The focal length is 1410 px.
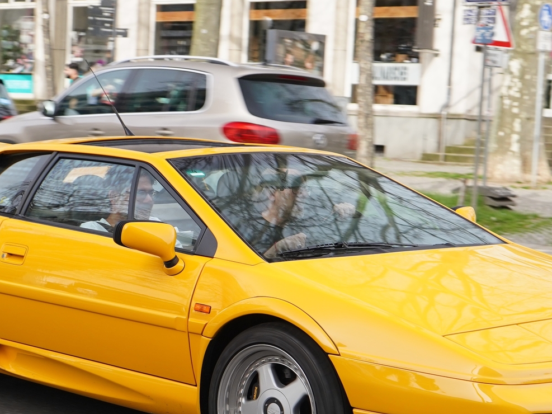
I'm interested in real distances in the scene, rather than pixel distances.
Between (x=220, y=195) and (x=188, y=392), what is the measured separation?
2.70 feet

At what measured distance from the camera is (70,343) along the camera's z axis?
577 cm

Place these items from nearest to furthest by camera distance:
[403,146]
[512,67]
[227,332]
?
1. [227,332]
2. [512,67]
3. [403,146]

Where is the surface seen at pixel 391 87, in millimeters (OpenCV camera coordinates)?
(2588, -2661, 31808)

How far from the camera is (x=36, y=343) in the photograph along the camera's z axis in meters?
5.93

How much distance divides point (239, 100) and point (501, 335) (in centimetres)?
1118

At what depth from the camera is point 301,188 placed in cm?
592

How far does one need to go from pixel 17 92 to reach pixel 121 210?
120 feet

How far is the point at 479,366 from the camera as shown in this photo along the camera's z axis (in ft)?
15.0

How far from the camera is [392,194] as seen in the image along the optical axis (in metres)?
6.34

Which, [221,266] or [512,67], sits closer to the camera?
[221,266]

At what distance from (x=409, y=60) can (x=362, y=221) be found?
25893mm

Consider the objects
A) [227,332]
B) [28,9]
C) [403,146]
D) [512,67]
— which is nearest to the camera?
[227,332]

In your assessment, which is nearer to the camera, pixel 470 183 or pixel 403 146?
pixel 470 183

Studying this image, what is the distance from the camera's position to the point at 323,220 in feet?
18.8

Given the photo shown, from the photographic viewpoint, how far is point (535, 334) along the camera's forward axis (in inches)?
193

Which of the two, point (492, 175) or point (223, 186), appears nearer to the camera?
point (223, 186)

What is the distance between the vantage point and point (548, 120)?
30.7m

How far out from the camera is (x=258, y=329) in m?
5.08

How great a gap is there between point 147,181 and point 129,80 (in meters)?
11.3

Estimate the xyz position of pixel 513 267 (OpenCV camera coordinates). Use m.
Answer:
(0.95, 0.24, 5.66)

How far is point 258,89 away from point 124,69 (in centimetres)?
202

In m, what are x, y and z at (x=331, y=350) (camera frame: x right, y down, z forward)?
(0.19, 0.49, 4.81)
